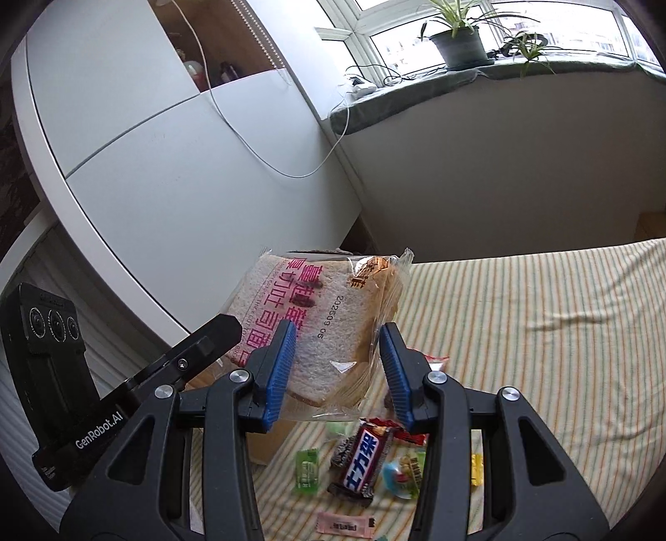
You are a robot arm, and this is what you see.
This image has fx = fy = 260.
The range from the camera to the surface at (440, 345) is 22.4 cm.
Looking through the camera, the surface at (235, 404) is about 6.3 cm away.
The surface at (218, 226) is farther from the camera than the surface at (304, 480) by 26.5 cm.
The surface at (382, 118) lies at roughly 58.3 cm from the camera.
